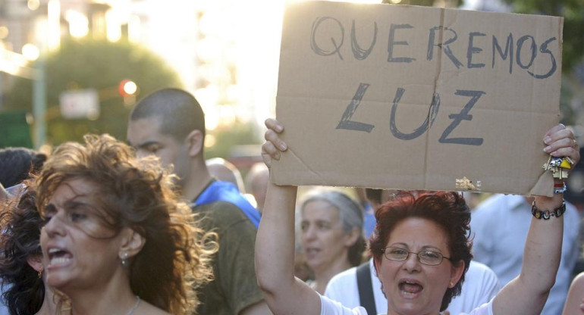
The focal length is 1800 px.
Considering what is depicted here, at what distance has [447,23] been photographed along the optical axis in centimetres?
620

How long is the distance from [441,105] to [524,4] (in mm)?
17965

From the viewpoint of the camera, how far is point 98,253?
6324 millimetres

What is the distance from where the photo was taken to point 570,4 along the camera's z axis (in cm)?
2355

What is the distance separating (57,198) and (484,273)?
2.43 m

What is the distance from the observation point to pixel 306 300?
6.49 m

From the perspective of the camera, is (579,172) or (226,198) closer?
(226,198)

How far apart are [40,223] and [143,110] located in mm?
2861

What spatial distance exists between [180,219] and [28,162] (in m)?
2.26

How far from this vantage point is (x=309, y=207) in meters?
11.5

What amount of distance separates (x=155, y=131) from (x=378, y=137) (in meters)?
3.67

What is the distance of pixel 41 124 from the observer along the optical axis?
6068cm

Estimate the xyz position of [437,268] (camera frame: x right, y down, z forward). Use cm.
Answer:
(54, 41, 668)

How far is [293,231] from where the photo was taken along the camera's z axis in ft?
21.1

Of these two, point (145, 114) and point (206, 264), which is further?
point (145, 114)

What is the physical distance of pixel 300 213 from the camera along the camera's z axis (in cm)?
1192

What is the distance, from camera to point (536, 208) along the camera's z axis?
6.37 meters

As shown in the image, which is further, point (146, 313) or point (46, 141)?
point (46, 141)

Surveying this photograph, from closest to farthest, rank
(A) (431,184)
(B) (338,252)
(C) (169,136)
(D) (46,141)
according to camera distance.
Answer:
(A) (431,184) → (C) (169,136) → (B) (338,252) → (D) (46,141)

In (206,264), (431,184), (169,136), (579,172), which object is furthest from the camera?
(579,172)

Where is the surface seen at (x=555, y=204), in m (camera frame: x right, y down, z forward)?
(0.92, 0.17, 6.28)

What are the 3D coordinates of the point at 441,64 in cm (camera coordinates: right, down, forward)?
(52, -32, 619)

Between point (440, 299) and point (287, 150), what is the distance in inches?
37.9
